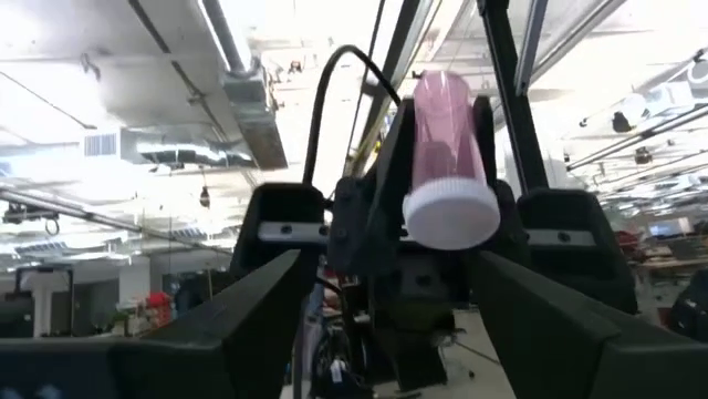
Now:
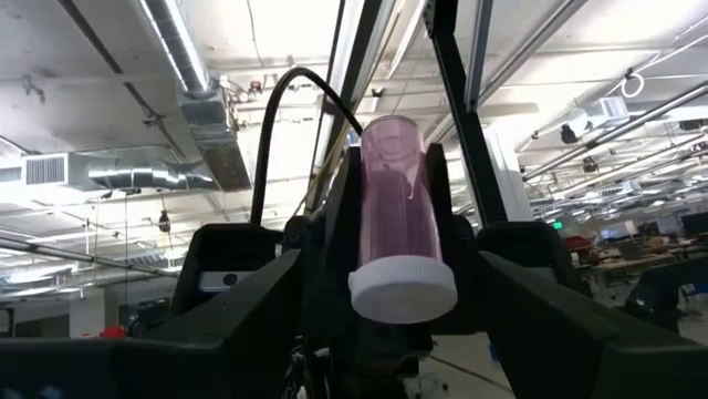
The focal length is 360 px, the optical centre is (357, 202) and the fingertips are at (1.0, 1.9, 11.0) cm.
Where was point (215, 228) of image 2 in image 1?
[271, 187]
